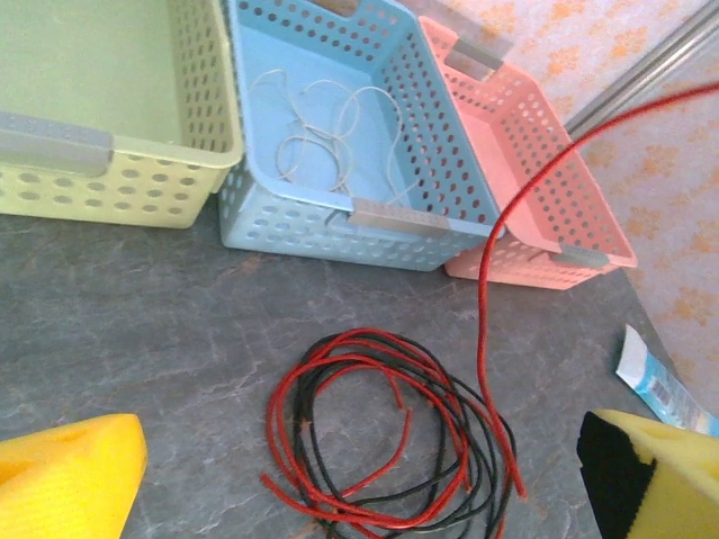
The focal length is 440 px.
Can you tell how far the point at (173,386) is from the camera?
24.1 centimeters

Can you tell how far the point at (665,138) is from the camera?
66.7 centimeters

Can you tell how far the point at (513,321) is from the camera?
43.4 centimeters

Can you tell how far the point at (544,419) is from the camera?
38.7 centimeters

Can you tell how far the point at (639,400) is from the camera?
48.5 centimeters

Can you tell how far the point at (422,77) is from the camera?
44.6 centimeters

